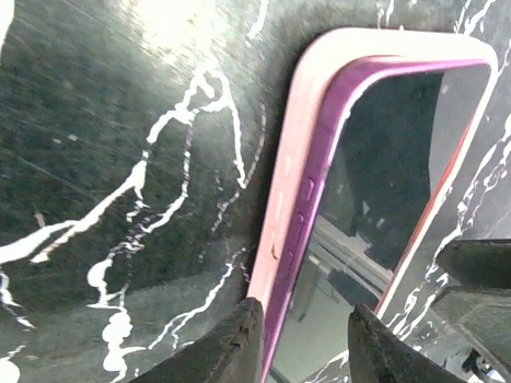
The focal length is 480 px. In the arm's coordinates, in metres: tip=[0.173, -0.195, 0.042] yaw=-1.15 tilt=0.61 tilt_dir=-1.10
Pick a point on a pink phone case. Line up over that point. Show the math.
Pink phone case: at (285, 182)
Where the gripper would land: (282, 282)
Offset right in the picture ≈ 0.007 m
Offset up in the picture ≈ 0.035 m
Picture right, in the arm's axes = (cos(yaw), sin(yaw)) = (cos(-1.15), sin(-1.15)) = (0.408, -0.913)
Picture up, in the arm's axes = (-sin(yaw), cos(yaw)) = (0.913, 0.408)
Move = offset right × picture right + offset up × picture up = 0.007 × (0.408, -0.913) + 0.035 × (0.913, 0.408) = (0.035, 0.008) m
New position = tip + move = (0.173, -0.195) + (0.035, 0.008) = (0.208, -0.187) m
Distance to move = √(0.035² + 0.008²) = 0.036 m
Lined up before the move (within 0.02 m)? 0.036 ≥ 0.02, so no
